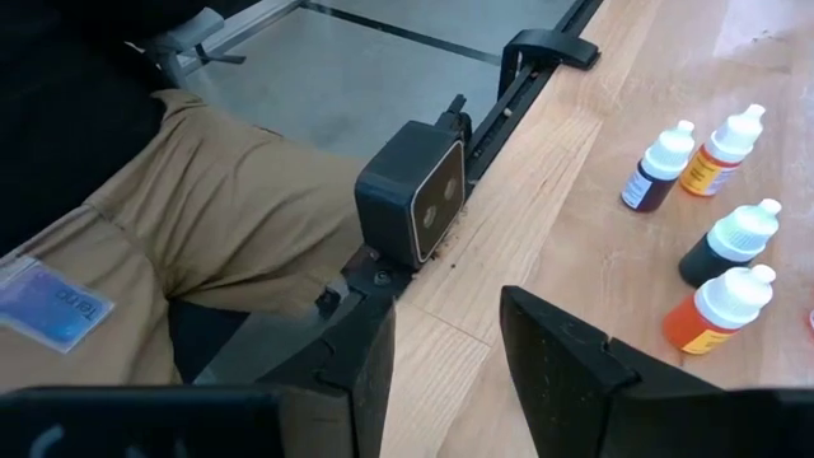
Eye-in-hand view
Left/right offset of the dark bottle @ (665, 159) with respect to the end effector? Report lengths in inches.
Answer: 4.1 inches to the right
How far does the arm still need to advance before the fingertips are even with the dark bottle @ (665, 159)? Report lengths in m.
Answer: 0.085 meters
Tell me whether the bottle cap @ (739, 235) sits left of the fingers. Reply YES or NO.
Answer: NO
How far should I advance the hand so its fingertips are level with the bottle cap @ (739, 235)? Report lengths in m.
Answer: 0.048 meters
